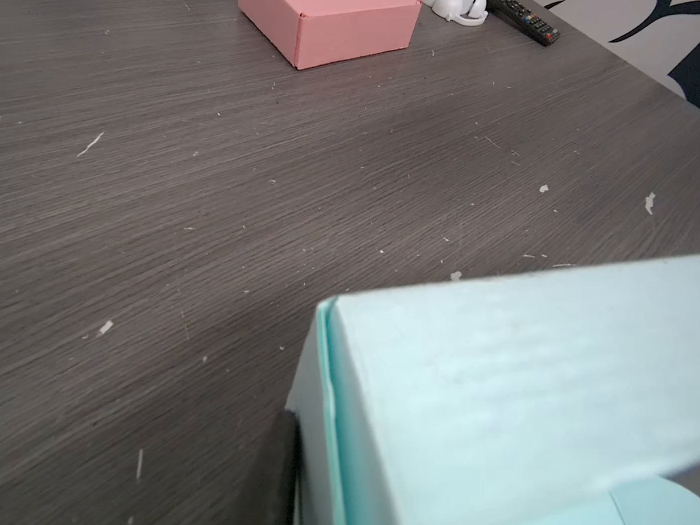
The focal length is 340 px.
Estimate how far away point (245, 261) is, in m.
0.186
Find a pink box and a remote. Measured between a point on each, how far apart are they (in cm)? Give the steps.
Pink box: at (331, 9), depth ≈ 28.4 cm
Remote: at (501, 1), depth ≈ 47.9 cm
Offset across the image ≈ 28.5 cm
Depth offset = 47.9 - 28.4 = 19.5 cm
Straight-line distance = √(offset across the image² + depth offset²) = √(28.5² + 19.5²) = 34.5 cm
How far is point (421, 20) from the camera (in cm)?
42.3
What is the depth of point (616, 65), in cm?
48.6
